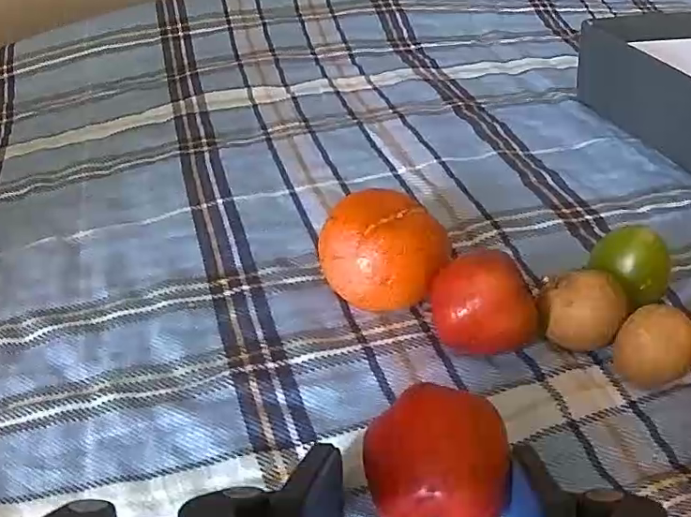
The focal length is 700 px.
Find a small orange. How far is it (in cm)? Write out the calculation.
Location: (381, 246)
Endpoints: (347, 302), (413, 199)
Size in the image = sqrt((413 - 347)^2 + (302 - 199)^2) = 122 px
Physical size: about 3.6 cm
Depth = focal length * physical size / size in the image = 700 * 3.6 / 122 = 20.7 cm
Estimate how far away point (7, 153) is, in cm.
29.1
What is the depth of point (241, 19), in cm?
36.9
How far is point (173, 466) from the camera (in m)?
0.167
